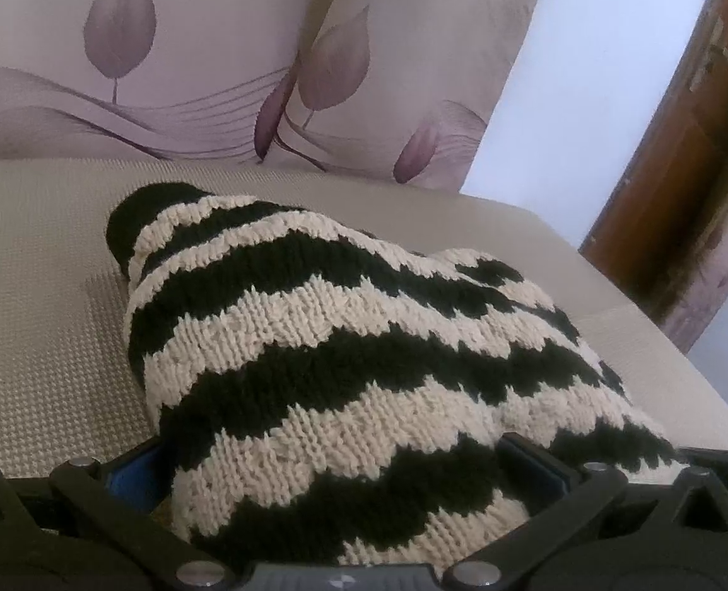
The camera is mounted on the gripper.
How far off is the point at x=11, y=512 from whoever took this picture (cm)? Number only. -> 6.1
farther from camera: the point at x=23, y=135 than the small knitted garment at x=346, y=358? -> Yes
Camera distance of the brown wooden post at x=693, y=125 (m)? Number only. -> 0.790
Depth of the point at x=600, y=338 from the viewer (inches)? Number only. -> 15.2
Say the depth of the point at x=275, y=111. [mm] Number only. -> 362
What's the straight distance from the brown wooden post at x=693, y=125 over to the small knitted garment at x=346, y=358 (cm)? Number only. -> 106.8
